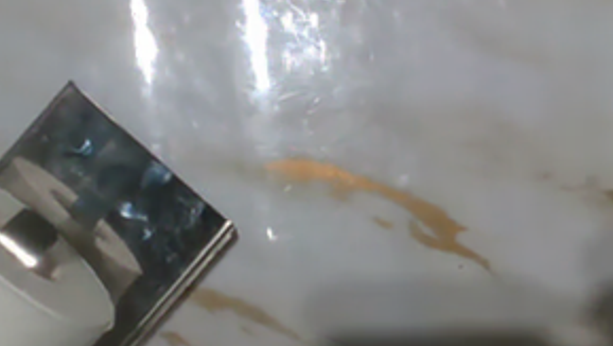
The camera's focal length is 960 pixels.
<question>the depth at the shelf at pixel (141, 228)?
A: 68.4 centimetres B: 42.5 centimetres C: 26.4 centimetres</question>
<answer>B</answer>
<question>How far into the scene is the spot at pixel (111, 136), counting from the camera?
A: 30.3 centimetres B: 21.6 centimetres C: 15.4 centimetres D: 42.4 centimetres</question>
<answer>D</answer>
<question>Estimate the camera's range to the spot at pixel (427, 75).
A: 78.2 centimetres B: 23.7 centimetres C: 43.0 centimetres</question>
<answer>C</answer>
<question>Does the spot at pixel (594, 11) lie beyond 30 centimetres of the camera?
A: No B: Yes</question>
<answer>B</answer>
